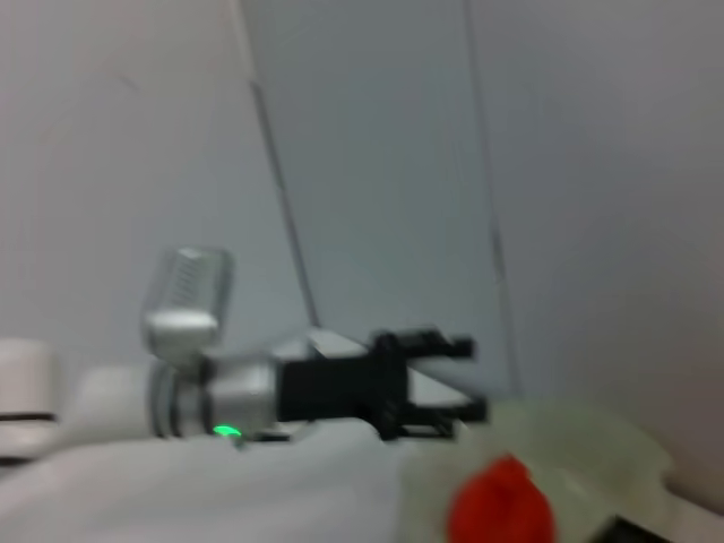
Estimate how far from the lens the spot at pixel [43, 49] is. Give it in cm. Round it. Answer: 75 cm
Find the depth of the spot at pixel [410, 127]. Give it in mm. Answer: 700 mm
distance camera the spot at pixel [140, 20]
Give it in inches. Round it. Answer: 32 in
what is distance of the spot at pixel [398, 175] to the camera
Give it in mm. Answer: 743 mm
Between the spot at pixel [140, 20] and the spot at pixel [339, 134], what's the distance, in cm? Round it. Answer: 27 cm
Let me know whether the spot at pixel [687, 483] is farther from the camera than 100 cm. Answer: no
